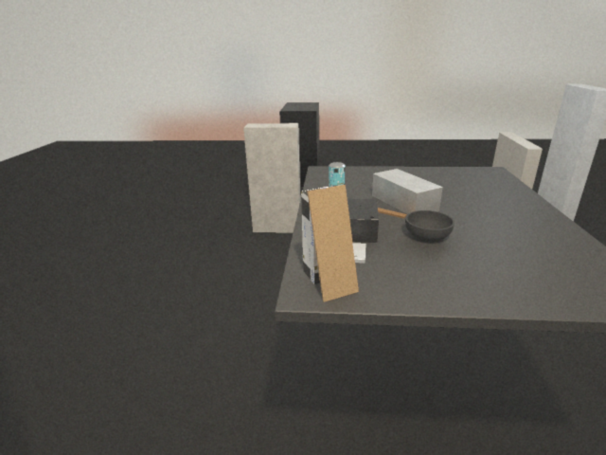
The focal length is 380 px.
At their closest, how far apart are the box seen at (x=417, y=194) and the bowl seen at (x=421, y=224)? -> 5.7 cm
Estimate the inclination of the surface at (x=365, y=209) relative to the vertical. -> 90°
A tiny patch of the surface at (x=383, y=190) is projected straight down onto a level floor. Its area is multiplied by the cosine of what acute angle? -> 90°
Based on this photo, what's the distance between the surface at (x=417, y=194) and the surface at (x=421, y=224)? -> 9.7 cm
